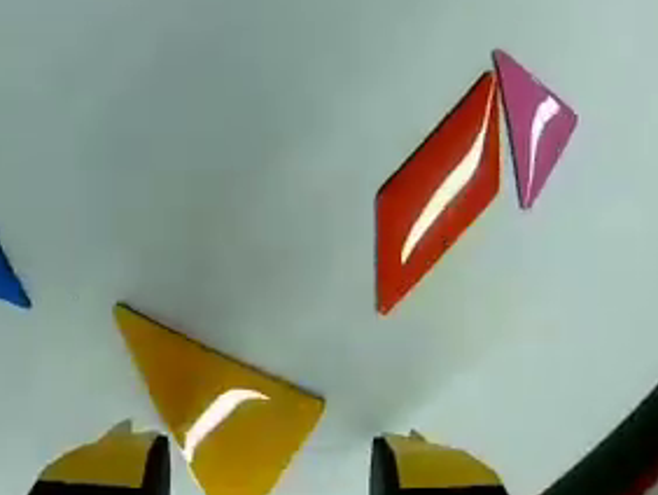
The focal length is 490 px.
The segment joining the pink triangle near x=535, y=127 and the yellow triangle near x=215, y=419 has a length of 11.4cm.
The distance from the camera to the pink triangle near x=535, y=127 is 11.7cm.
The red parallelogram near x=437, y=197 lies at a distance from the point at x=628, y=426 of about 11.2cm.
